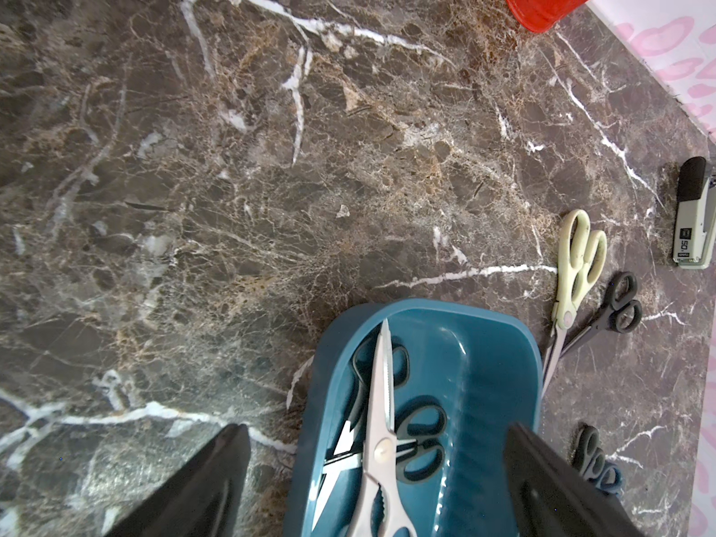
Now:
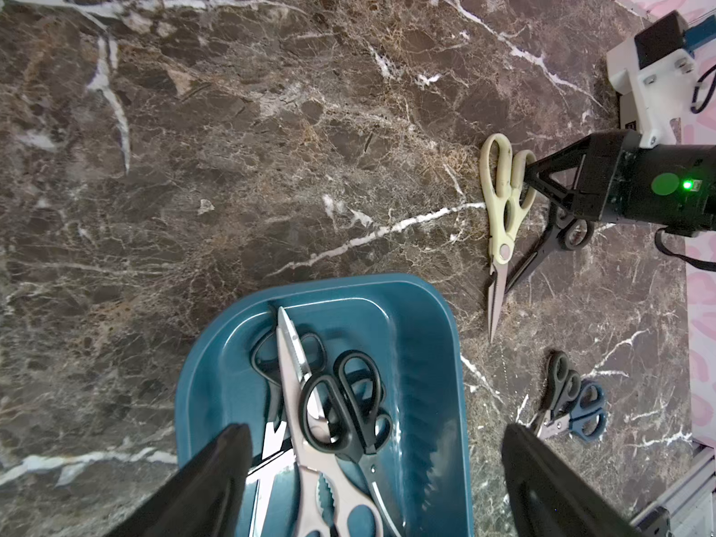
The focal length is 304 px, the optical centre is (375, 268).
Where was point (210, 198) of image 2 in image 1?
[348, 205]
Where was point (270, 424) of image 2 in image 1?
[348, 422]
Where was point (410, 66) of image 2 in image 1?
[523, 132]
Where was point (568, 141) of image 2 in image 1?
[631, 231]
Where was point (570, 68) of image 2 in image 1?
[644, 167]
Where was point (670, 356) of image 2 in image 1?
[680, 458]
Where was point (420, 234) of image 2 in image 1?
[501, 283]
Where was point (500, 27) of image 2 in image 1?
[598, 117]
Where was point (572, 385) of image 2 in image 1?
[595, 463]
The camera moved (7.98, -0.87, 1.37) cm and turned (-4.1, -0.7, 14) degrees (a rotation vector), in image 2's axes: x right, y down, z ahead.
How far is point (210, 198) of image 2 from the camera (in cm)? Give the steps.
In image 1: (348, 205)
Lens distortion: small
Corrected for the turn = (348, 205) rotated by (4.1, 0.7, -14) degrees = (334, 190)
Disparity in x = 334 - 210 = 124 px
Pixels from centre = 334 - 375 = -41 px
Depth = (focal length · move right - pixels from centre · move ahead) / disparity = (304 · 7.98 - (-41) · 1.37) / 124 = (2425.92 - (-56.17)) / 124 = 2482.09 / 124 = 20.0 cm
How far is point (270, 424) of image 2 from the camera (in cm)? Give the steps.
In image 1: (348, 422)
Lens distortion: small, but non-square pixels can throw off triangulation
Depth ≈ 20.7 cm
